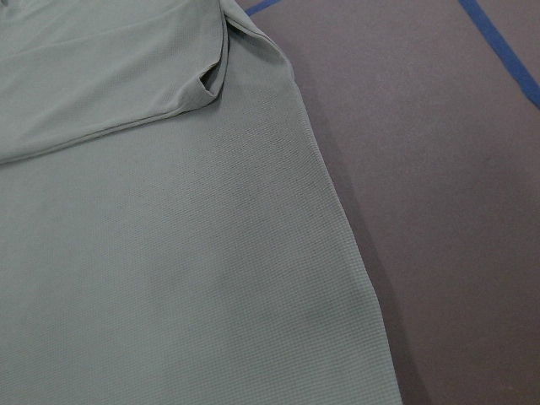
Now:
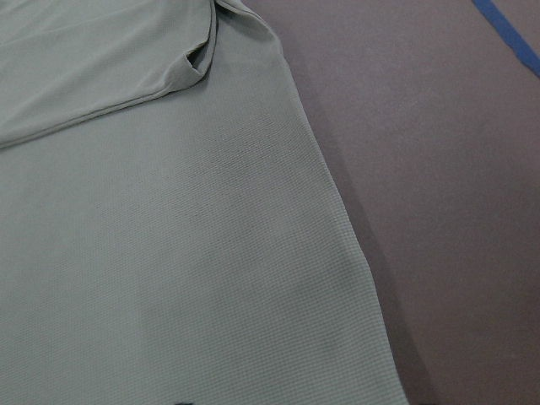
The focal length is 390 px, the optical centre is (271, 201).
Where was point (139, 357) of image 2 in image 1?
[156, 374]
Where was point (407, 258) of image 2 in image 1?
[413, 288]
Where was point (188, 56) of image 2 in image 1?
[201, 78]
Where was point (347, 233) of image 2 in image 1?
[356, 261]
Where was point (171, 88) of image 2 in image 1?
[184, 108]
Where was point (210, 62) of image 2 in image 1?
[222, 83]
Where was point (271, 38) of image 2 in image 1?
[283, 62]
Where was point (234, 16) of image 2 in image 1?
[245, 36]
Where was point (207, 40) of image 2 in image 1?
[219, 60]
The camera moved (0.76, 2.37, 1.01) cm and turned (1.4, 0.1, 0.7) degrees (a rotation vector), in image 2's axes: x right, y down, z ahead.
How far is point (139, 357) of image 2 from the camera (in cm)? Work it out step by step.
In image 1: (156, 374)
Lens distortion: small
With the camera's turn undone = (156, 374) rotated by (-1.4, -0.1, -0.7) degrees = (156, 387)
Disparity in y = 387 − 357 = 30 px
Pixels from centre = 387 − 201 = 186 px
Depth = (focal length × move down − pixels from centre × move ahead) ÷ disparity = (390 × 2.37 − 186 × 1.01) ÷ 30 = (924.3 − 187.86) ÷ 30 = 736.44 ÷ 30 = 24.5 cm
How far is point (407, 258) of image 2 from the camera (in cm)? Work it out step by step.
In image 1: (413, 288)
Lens distortion: small
With the camera's turn undone = (413, 288) rotated by (-1.4, -0.1, -0.7) degrees = (414, 296)
Disparity in y = 296 − 258 = 38 px
Pixels from centre = 296 − 201 = 95 px
Depth = (focal length × move down − pixels from centre × move ahead) ÷ disparity = (390 × 2.37 − 95 × 1.01) ÷ 38 = (924.3 − 95.95) ÷ 38 = 828.35 ÷ 38 = 21.8 cm
